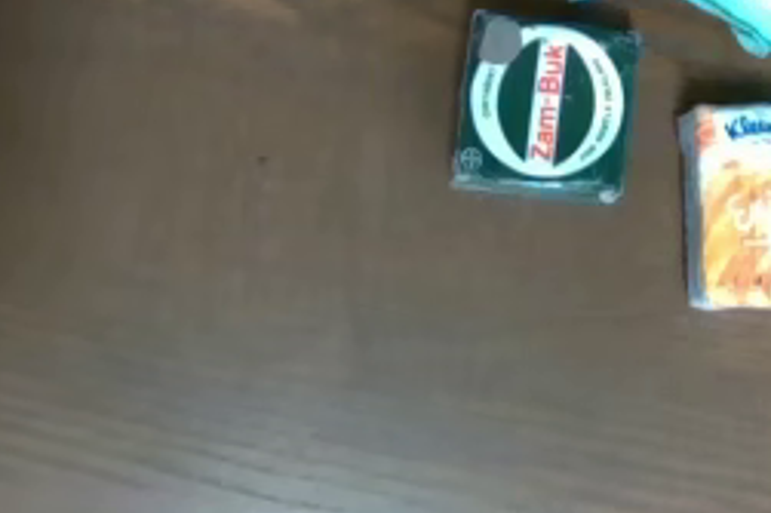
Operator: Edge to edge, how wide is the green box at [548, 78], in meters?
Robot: 0.060 meters
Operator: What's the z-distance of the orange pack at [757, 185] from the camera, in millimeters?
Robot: 356 millimeters
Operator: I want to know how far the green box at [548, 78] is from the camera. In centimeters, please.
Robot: 36.2 centimeters
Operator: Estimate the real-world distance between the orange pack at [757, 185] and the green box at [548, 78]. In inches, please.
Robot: 3.3 inches
